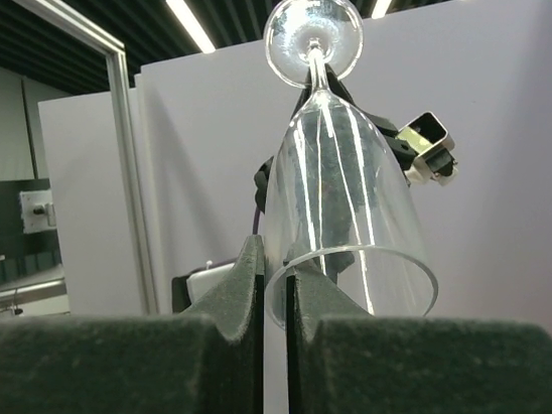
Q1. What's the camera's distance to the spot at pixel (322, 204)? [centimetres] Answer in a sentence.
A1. The distance between the lens and the spot at pixel (322, 204) is 12.5 cm.

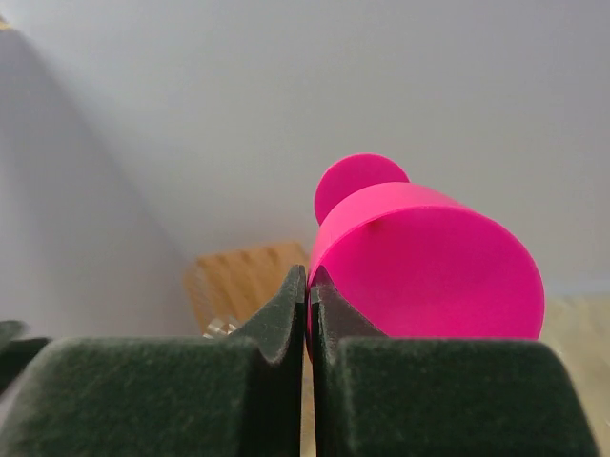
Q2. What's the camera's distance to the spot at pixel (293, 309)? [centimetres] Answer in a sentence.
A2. The distance between the lens and the spot at pixel (293, 309) is 9.8 cm.

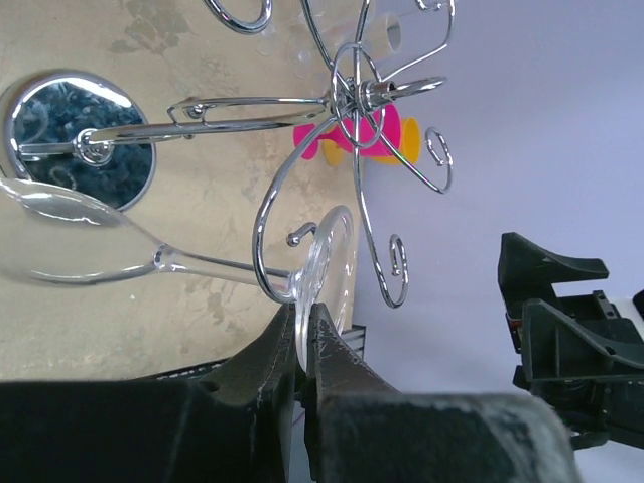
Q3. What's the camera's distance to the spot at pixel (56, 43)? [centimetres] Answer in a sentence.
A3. The distance between the lens and the spot at pixel (56, 43) is 37.7 cm.

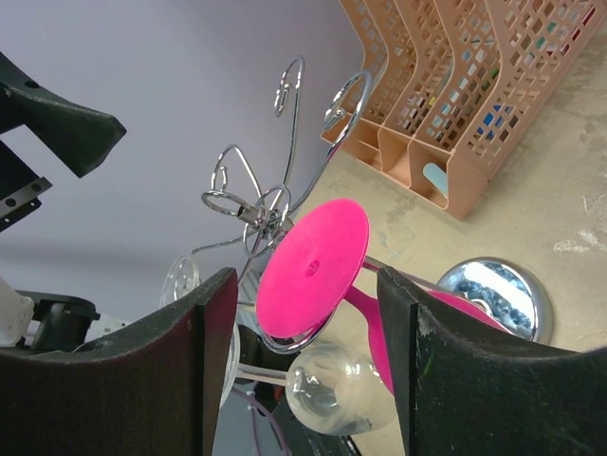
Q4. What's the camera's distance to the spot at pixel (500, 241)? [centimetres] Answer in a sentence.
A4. The distance between the lens and the spot at pixel (500, 241) is 46.6 cm.

